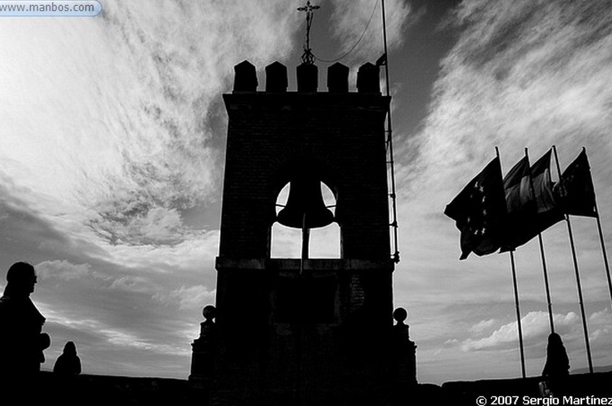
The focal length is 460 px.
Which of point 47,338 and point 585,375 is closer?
point 47,338

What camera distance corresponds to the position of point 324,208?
926cm

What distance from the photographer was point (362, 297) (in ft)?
26.6

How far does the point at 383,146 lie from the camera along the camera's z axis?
30.6 ft

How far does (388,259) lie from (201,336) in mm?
3546

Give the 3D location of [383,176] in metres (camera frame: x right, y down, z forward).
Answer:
(1.53, -0.51, 9.05)

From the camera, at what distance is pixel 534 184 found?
1209 centimetres

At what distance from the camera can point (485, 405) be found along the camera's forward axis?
7466 millimetres

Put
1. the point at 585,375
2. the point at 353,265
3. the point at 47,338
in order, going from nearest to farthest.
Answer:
the point at 47,338 < the point at 585,375 < the point at 353,265

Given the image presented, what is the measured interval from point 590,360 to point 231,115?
934cm

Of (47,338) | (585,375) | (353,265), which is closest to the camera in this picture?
(47,338)

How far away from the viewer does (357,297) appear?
8120 millimetres

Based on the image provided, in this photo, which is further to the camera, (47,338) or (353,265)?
(353,265)

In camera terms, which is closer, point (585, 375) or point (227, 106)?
point (585, 375)

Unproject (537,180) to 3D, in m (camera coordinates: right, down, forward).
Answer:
(6.03, -0.58, 12.00)

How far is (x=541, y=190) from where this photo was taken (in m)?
11.8

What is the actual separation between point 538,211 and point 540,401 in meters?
5.86

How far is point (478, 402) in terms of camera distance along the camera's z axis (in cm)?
744

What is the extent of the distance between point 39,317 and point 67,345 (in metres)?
2.35

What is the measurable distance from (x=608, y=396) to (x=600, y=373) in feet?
1.03

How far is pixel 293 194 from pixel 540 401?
5564 millimetres

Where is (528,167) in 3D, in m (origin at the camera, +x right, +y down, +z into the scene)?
(6.03, -0.97, 12.52)

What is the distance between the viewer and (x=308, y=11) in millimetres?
11131
